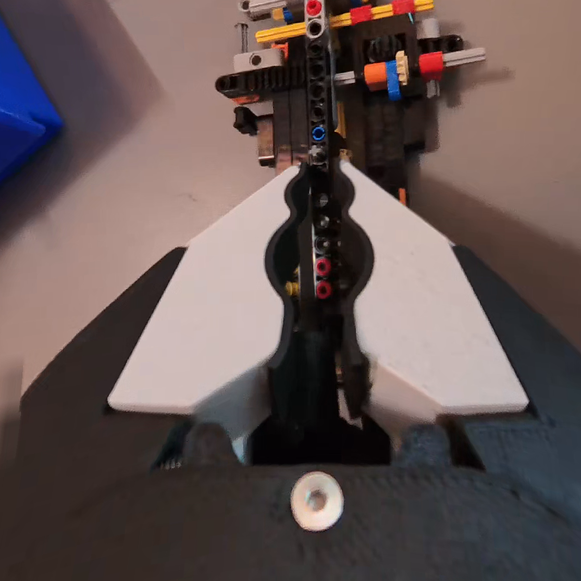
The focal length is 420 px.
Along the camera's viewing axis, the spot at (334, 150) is 5.6 in out.
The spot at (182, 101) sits 7.8 in from the camera.
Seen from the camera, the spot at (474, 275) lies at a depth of 3.4 in.
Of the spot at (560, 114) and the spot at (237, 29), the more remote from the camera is the spot at (237, 29).
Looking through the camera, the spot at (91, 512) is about 2.2 in away.
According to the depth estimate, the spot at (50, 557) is 2.1 in from the camera.
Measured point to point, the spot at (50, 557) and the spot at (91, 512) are 0.2 in apart.
